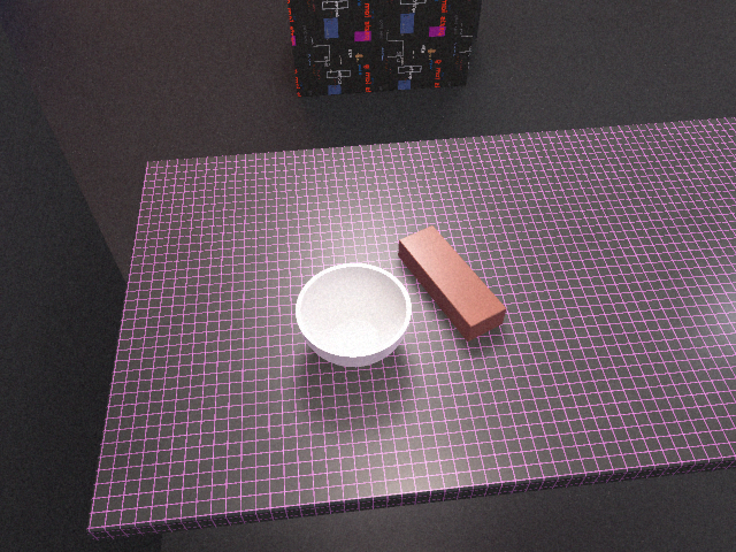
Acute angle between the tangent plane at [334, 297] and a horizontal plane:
59°
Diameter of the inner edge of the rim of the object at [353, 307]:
11.5 cm
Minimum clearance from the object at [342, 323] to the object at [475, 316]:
5.3 cm
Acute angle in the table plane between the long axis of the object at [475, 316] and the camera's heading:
30°
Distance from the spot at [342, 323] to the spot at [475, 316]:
15.4 cm
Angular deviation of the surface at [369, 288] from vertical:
24°
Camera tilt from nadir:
39°
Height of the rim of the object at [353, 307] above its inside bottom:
5.9 cm
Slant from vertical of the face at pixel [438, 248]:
90°
